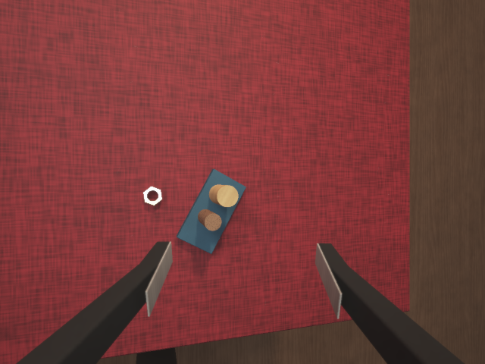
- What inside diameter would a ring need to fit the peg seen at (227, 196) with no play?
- Roughly 0.020 m.
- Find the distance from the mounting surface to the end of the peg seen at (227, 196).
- Roughly 0.041 m.
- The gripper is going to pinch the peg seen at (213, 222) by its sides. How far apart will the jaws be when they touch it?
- Roughly 0.015 m.
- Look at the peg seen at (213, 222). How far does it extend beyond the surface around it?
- Roughly 0.043 m.
